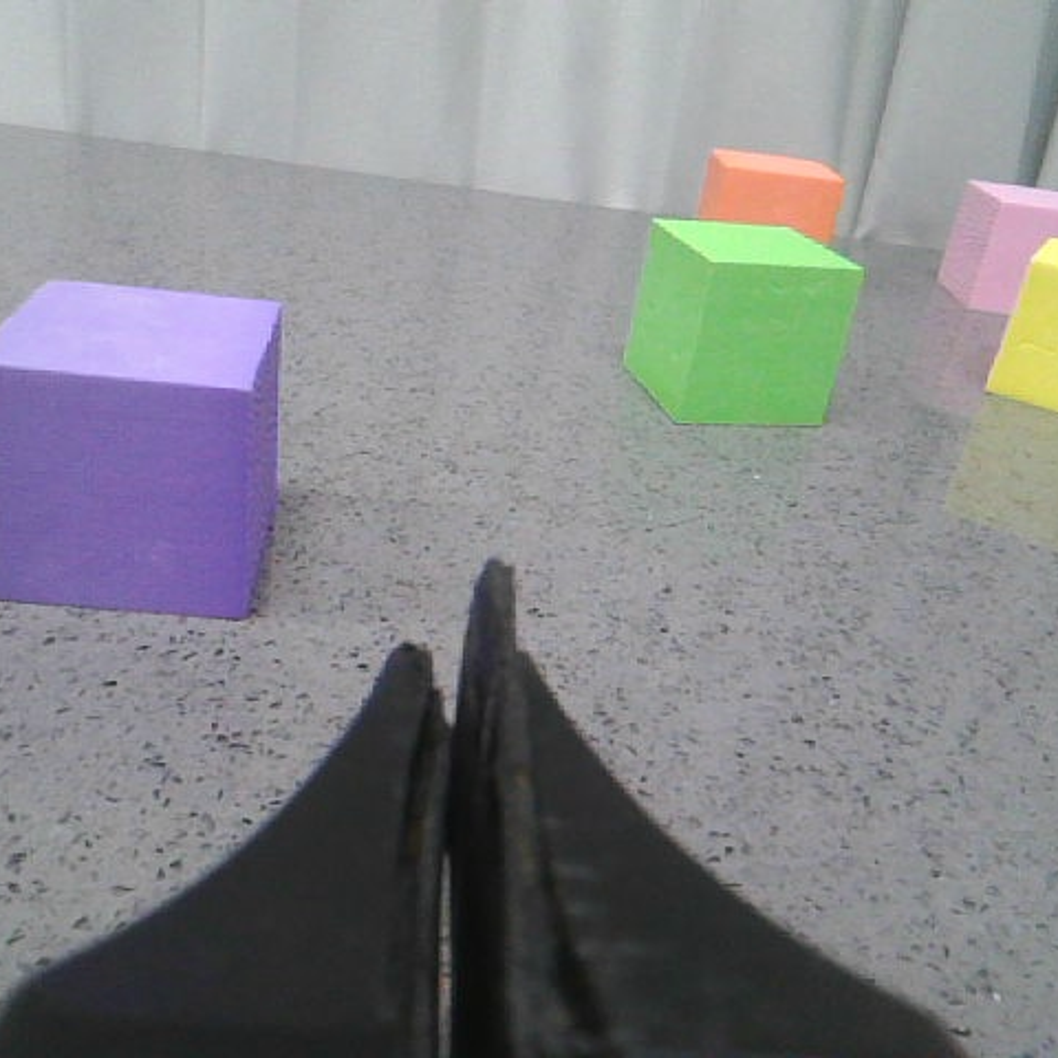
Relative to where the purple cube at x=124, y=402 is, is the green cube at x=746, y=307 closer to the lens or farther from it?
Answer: farther
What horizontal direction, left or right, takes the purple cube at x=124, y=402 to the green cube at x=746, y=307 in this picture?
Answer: right
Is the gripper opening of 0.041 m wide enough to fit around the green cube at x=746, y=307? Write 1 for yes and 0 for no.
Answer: 0
